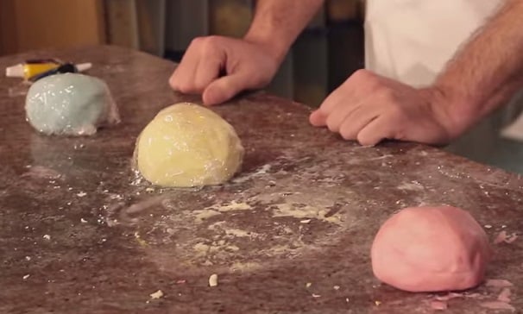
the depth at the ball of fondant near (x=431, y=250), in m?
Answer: Close to 1.24 m.
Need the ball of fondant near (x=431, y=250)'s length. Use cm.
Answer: around 10 cm
